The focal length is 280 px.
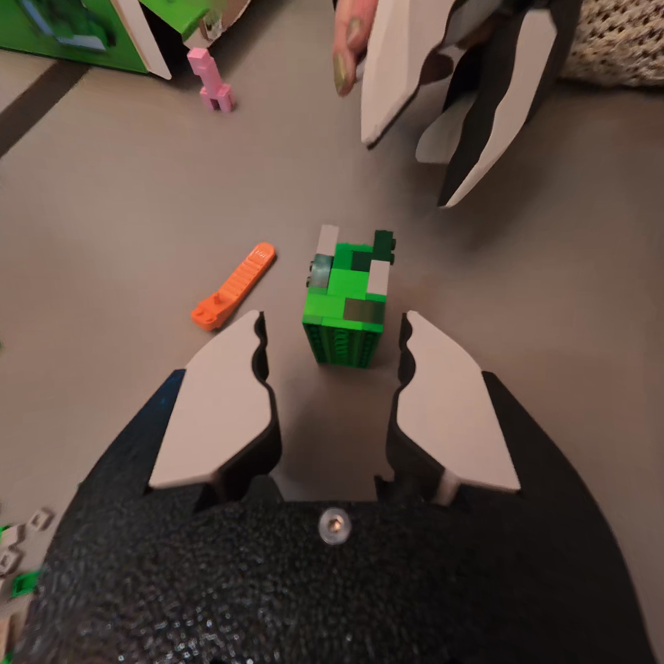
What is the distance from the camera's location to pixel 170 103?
0.268 meters

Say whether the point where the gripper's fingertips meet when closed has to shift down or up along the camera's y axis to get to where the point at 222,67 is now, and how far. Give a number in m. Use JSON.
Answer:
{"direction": "up", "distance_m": 0.262}

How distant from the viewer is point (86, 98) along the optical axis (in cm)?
27.8

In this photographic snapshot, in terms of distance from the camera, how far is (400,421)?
73 mm

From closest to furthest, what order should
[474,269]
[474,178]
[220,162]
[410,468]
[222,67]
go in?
[410,468], [474,178], [474,269], [220,162], [222,67]

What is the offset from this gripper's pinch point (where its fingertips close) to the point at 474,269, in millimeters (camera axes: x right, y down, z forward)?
(95, -33, 43)

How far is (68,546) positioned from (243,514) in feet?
0.103

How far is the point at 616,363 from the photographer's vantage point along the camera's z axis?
160mm

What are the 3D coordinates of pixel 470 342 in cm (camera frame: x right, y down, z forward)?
(8.4, 0.6, 16.9)

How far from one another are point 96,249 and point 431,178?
0.261 meters

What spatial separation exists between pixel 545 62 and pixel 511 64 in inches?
1.00

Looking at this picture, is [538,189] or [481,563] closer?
[481,563]

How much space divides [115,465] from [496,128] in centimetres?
18.7

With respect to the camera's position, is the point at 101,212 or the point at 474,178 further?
the point at 101,212

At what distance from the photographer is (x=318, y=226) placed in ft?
0.680

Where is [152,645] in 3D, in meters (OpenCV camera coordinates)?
(-0.024, 0.042, 0.037)

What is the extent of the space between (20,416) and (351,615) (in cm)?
22.6

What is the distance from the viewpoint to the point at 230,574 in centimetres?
4.4

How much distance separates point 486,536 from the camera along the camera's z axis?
0.048 m

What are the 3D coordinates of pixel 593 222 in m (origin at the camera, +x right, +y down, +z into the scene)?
(0.184, -0.077, 0.196)

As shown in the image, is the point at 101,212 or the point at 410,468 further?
the point at 101,212

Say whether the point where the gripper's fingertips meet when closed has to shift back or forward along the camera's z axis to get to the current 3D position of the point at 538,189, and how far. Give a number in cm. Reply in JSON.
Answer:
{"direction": "forward", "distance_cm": 6.5}

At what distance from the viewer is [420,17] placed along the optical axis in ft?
0.330

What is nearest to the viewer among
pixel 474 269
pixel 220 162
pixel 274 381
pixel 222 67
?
pixel 274 381

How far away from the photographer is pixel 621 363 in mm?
160

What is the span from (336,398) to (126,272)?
6.91 inches

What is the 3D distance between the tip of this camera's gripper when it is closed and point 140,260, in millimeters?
158
